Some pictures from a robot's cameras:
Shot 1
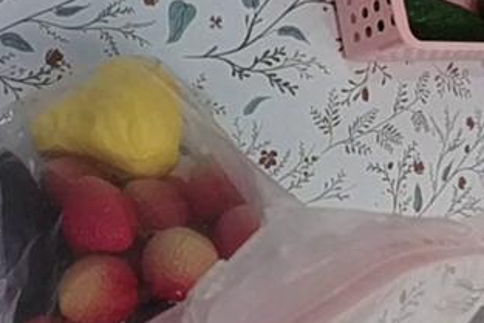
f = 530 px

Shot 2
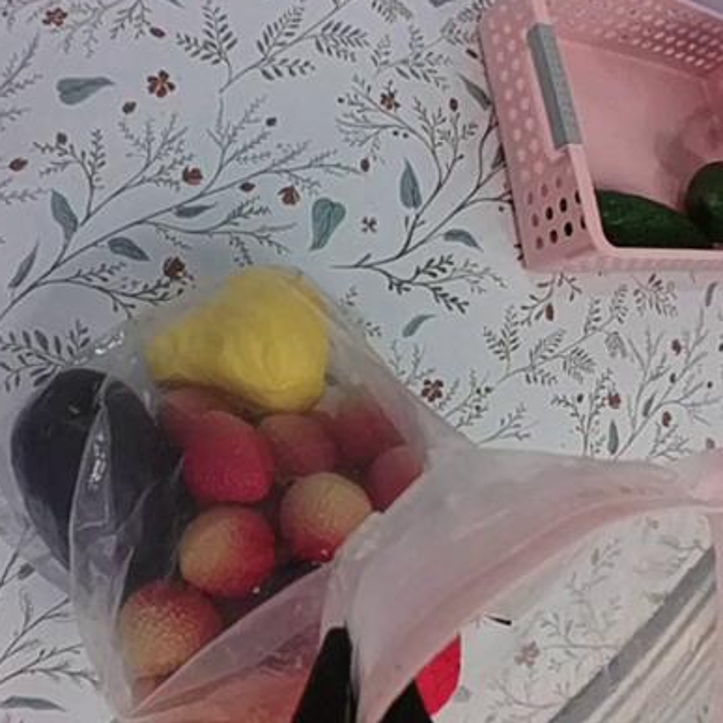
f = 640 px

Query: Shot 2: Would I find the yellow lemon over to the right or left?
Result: Left.
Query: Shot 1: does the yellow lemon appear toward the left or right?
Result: Left.
